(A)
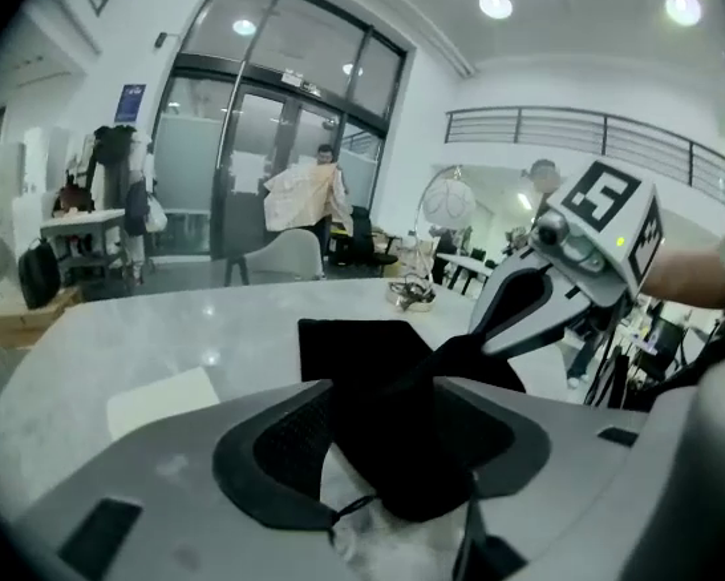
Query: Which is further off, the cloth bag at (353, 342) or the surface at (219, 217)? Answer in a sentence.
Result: Of the cloth bag at (353, 342) and the surface at (219, 217), the more distant from the viewpoint is the surface at (219, 217).
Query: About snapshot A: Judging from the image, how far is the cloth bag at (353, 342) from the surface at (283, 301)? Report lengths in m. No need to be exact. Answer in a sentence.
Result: The estimated distance from the surface at (283, 301) to the cloth bag at (353, 342) is 0.2 meters.
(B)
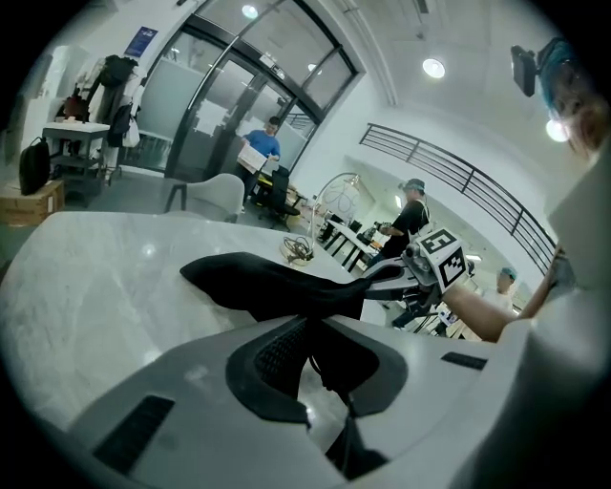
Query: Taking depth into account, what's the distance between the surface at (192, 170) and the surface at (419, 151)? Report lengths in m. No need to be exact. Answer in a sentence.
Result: Taking depth into account, the surface at (192, 170) and the surface at (419, 151) are 5.0 meters apart.
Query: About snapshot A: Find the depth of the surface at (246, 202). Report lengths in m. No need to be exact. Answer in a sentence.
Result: The picture puts the surface at (246, 202) at a depth of 2.5 meters.
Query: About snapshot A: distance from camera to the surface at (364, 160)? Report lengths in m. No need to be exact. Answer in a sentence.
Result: Seen from the camera, the surface at (364, 160) lies at a depth of 3.2 meters.
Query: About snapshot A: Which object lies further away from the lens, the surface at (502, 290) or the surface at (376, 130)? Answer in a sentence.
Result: When the surface at (502, 290) and the surface at (376, 130) are compared by camera distance, the farther is the surface at (376, 130).
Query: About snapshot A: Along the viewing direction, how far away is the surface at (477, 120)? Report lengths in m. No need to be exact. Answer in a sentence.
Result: The distance between the lens and the surface at (477, 120) is 2.8 meters.
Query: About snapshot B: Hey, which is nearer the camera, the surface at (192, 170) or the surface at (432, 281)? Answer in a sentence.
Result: Comparing the surface at (192, 170) and the surface at (432, 281), the smaller distance from the camera belongs to the surface at (432, 281).
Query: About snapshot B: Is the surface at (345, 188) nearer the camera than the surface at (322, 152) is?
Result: Yes
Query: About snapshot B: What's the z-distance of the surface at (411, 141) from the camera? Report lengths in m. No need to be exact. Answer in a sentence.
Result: In camera coordinates, the surface at (411, 141) has a depth of 2.8 meters.
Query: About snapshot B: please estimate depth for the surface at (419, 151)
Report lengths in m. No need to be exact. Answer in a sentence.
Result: In camera coordinates, the surface at (419, 151) has a depth of 2.7 meters.
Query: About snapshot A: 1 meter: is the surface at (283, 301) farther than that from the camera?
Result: No
